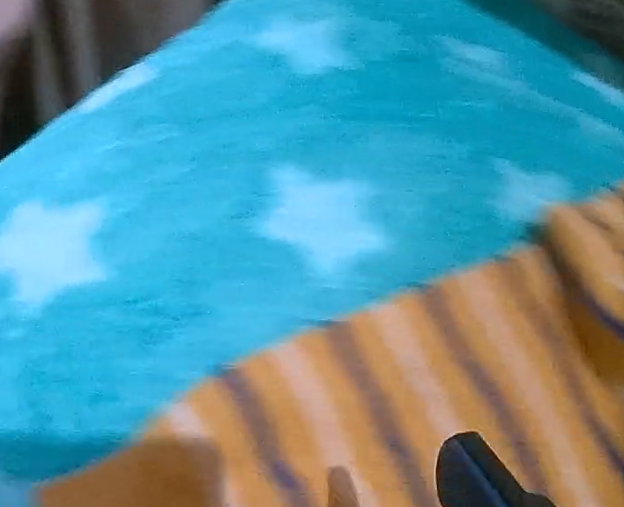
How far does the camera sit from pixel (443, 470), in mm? 106 mm
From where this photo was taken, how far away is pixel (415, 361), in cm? 18.3 cm
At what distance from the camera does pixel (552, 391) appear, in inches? 7.3 in
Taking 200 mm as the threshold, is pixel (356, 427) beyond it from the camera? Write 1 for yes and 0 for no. 0
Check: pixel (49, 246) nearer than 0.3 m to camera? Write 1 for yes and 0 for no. 1
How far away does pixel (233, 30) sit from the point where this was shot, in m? 0.269 m
